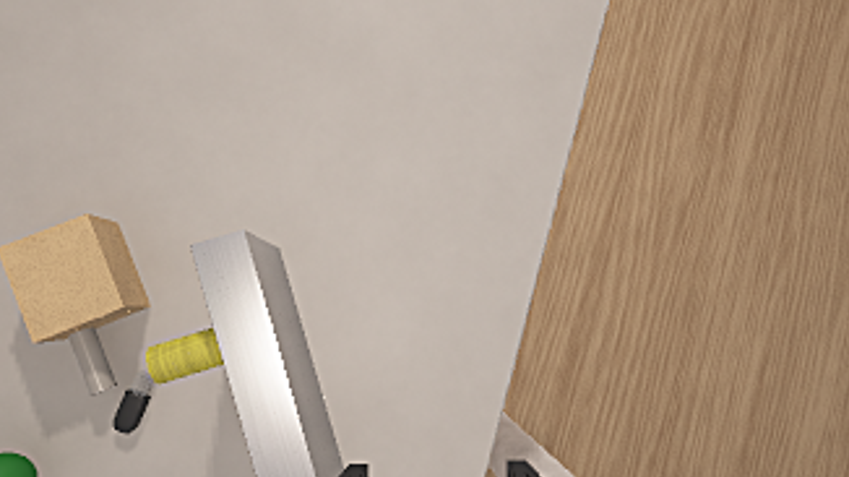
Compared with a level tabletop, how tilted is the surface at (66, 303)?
~0°

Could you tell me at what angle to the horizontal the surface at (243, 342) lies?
~0°

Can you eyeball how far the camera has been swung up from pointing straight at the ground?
~8°

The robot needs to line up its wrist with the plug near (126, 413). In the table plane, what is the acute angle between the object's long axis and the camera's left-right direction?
~69°

